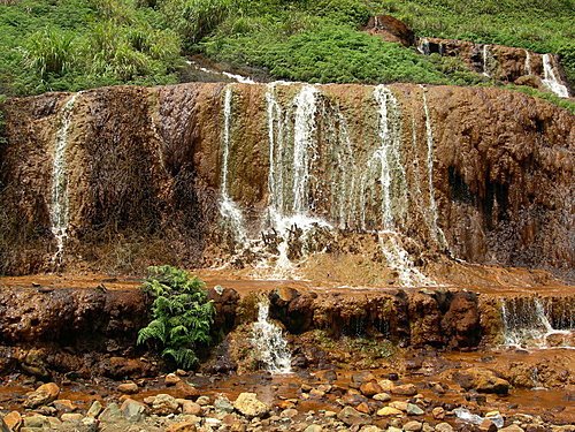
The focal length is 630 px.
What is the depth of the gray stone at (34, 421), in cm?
757.0
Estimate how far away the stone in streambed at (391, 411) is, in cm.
860.9
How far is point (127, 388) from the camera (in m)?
9.17
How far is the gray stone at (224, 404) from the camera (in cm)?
858.6
